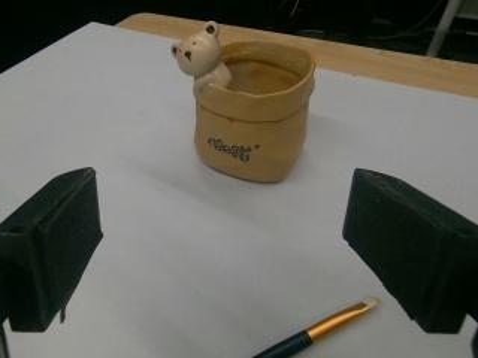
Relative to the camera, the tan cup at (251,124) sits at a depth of 20cm.
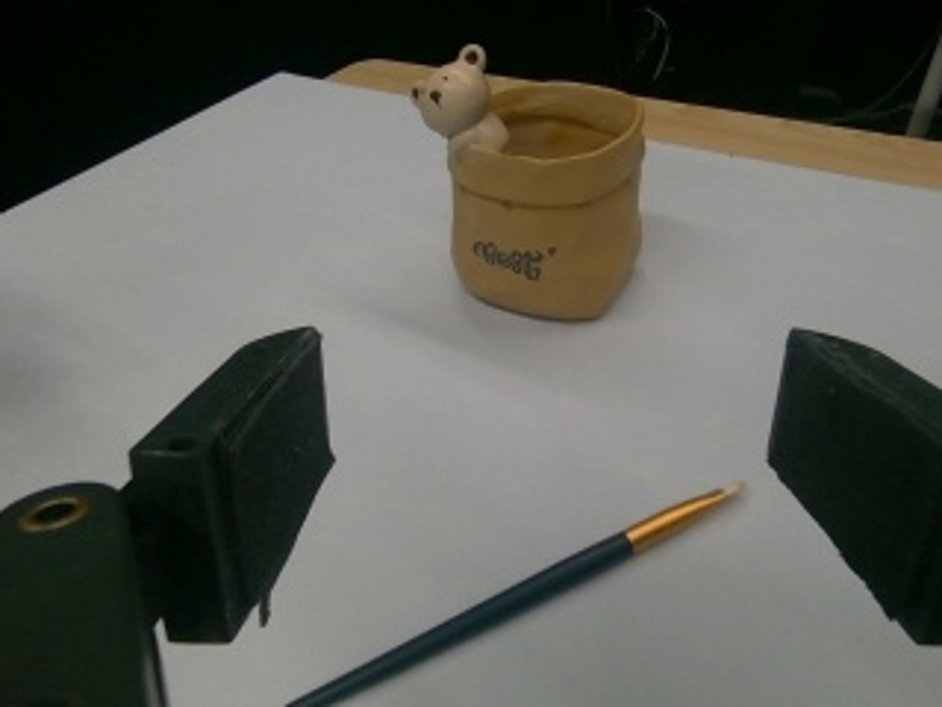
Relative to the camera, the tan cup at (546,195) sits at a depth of 23cm.
